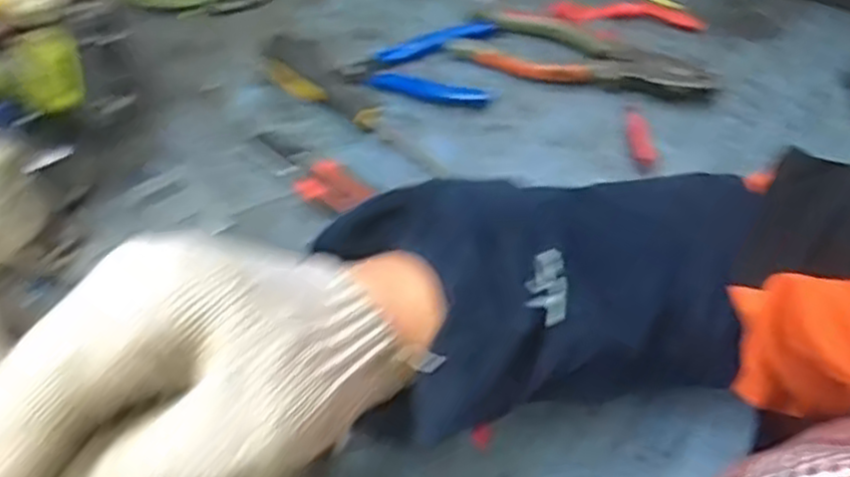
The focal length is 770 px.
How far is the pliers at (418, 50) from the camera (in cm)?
57.6
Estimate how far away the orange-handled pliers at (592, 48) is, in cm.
57.2
